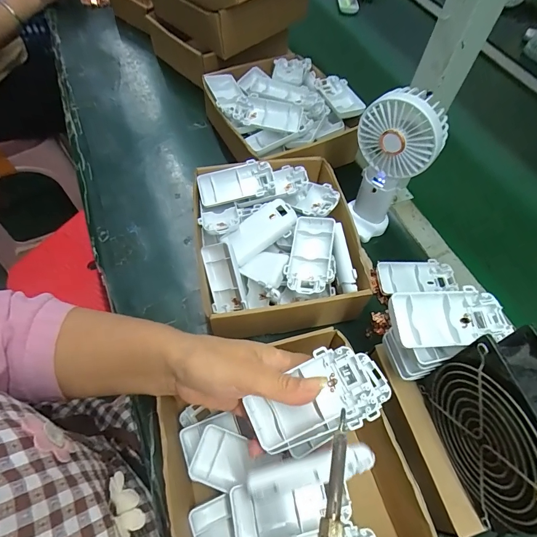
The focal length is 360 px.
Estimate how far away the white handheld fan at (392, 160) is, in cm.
42.0
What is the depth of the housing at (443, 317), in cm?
29.6
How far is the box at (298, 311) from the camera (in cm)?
43.0
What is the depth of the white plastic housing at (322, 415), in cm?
27.6
